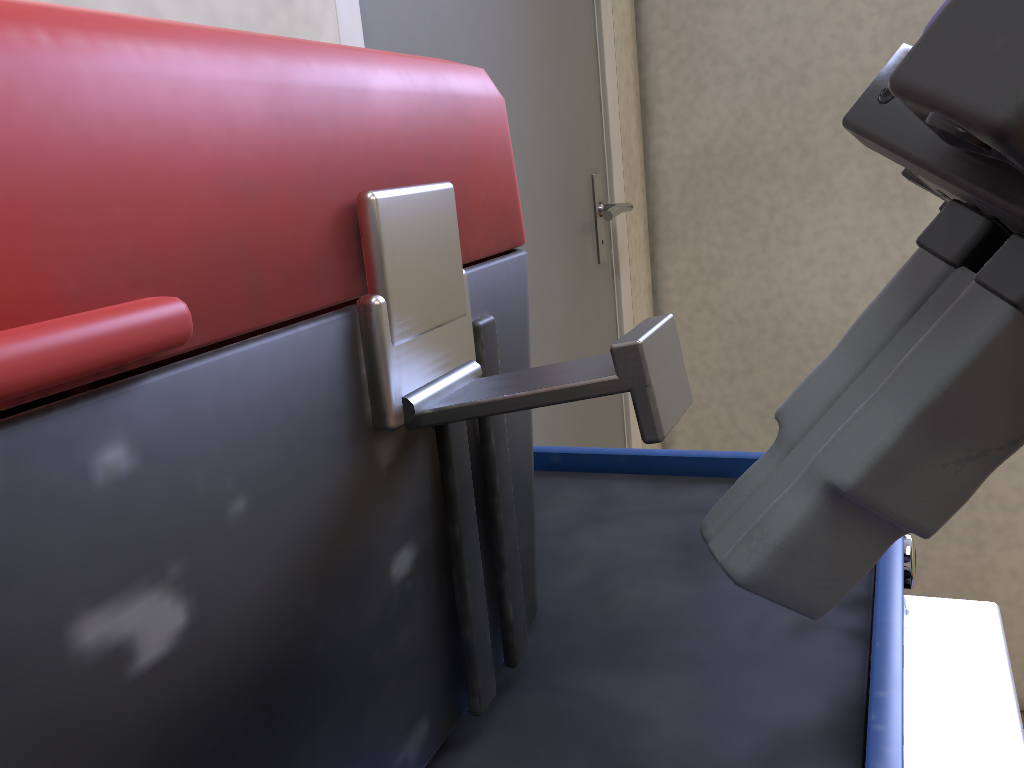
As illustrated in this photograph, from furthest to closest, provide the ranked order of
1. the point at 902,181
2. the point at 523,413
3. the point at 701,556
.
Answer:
the point at 902,181
the point at 701,556
the point at 523,413

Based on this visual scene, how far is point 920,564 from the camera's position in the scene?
1791mm

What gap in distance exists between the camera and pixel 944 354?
0.17m

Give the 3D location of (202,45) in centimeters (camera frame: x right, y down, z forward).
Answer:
(-5.3, -5.8, 16.0)

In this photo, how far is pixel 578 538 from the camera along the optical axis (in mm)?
376

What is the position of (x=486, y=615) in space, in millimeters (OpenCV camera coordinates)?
(-7, 63, 252)

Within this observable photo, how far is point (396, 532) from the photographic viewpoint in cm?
21.7

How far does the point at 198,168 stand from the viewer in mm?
154

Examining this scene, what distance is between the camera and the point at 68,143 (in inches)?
5.12

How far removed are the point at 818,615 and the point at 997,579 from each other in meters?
1.79

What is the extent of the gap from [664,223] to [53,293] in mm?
1750

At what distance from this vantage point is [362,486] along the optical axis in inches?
7.93

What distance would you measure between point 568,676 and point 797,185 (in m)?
1.58

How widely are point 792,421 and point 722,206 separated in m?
1.65

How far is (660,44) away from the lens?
173.3 centimetres

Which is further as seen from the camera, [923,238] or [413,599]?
[413,599]

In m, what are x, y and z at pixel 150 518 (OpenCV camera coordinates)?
(-0.056, 0.021, 0.144)

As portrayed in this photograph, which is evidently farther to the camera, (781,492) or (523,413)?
(523,413)

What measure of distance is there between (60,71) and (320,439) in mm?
82

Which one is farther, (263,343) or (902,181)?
(902,181)

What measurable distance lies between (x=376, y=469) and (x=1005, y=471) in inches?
69.13

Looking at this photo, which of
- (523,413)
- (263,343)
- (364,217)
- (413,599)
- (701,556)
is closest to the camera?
(263,343)

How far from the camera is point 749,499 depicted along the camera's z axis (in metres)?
0.19
